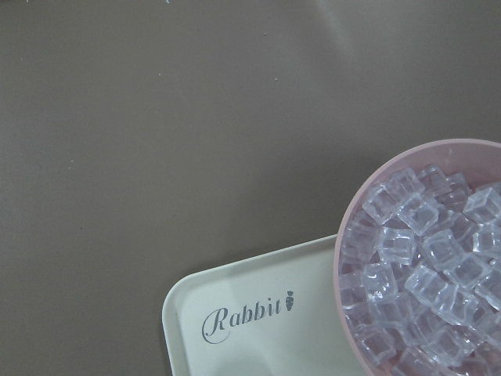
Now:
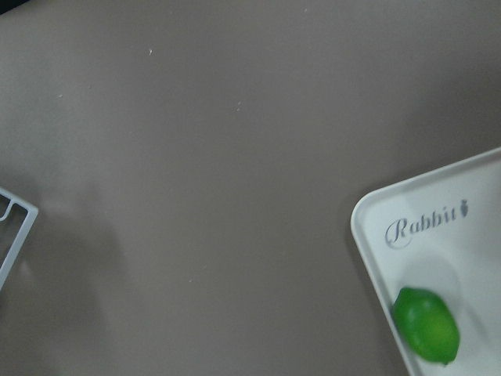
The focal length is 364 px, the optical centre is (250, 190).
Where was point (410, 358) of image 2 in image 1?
out of view
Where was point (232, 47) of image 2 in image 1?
[75, 103]
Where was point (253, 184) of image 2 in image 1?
[66, 253]
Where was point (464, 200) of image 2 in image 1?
[290, 292]
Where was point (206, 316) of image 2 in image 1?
out of view
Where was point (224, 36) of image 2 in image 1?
[69, 91]
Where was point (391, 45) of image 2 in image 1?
[236, 122]
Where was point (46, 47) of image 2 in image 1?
out of view
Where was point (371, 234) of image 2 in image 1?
[186, 323]
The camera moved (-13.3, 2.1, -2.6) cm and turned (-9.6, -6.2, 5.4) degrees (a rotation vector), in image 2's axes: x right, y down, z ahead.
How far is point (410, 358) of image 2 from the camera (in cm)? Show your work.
Match in image 1: out of view, so can't triangulate
Estimated depth ≈ 34.4 cm
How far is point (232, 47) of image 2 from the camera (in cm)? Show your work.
Match in image 1: (75, 103)
Lens distortion: small
With the camera's turn undone = (75, 103) rotated by (9.6, 6.2, -5.4) degrees = (104, 57)
Shift in x = 104 − 232 = -128 px
Pixels from centre = 104 − 250 = -146 px
Depth = (focal length × move right − pixels from centre × move ahead) ÷ shift = (364 × (-13.3) − (-146) × (-2.6)) ÷ (-128) = (-4841.2 − 379.6) ÷ (-128) = -5220.8 ÷ (-128) = 40.8 cm
